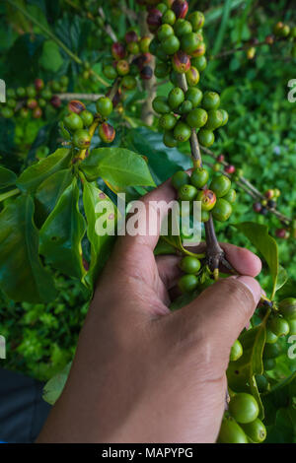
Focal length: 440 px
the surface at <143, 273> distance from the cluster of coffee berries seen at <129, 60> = 20.4 centimetres
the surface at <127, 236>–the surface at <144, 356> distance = 8.4 centimetres
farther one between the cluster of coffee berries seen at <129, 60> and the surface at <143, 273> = the cluster of coffee berries seen at <129, 60>
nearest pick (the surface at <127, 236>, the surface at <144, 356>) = the surface at <144, 356>
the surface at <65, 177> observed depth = 28.0 centimetres
